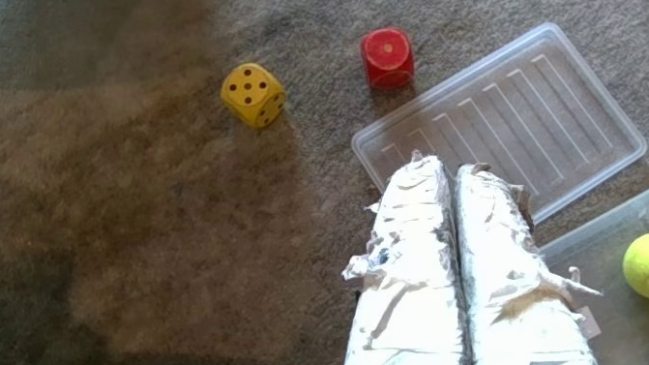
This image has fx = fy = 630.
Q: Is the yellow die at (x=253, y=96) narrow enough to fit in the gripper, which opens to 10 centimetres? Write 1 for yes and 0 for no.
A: 1
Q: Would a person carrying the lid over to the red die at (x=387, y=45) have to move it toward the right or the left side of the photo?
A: Left
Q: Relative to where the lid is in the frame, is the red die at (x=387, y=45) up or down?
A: Up
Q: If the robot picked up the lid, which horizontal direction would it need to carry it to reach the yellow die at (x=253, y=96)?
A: Left
